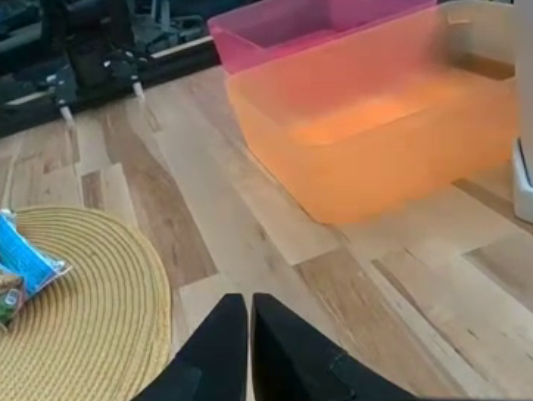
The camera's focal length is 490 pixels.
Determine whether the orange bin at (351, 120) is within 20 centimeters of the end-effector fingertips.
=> No
